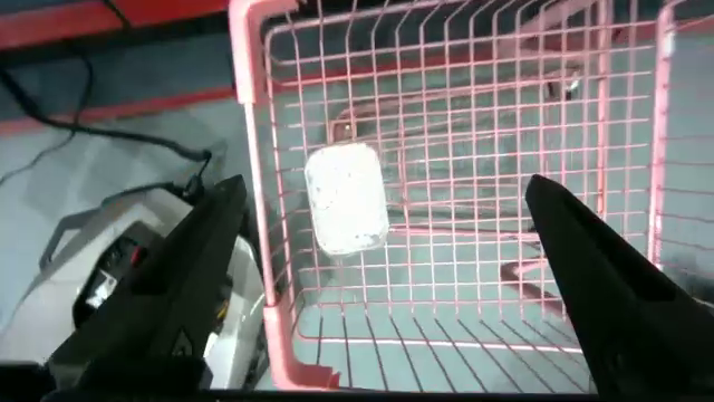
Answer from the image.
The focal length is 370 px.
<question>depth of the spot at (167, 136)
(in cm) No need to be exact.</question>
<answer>It's about 106 cm away.</answer>
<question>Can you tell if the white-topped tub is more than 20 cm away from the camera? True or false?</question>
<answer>true</answer>
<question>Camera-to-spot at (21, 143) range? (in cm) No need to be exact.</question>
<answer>I'd say 109 cm.</answer>
